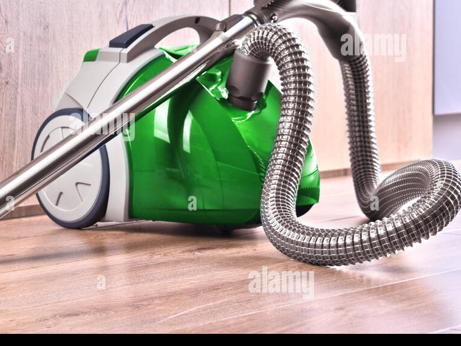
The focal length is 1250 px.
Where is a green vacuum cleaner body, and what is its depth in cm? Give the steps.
Pixel: (165, 141)
Endpoints: (42, 124), (314, 160)
Size in the image = √((314 - 42)² + (160 - 124)²) = 274 px
Real size ≈ 34.8 cm
Distance from the camera = focal length × real size / size in the image = 1250 × 34.8 / 274 = 158.8 cm
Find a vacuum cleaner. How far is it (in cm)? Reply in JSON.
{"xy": [169, 149], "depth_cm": 156.8}
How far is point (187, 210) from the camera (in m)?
1.561
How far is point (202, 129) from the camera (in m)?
1.544
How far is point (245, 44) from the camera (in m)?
1.499
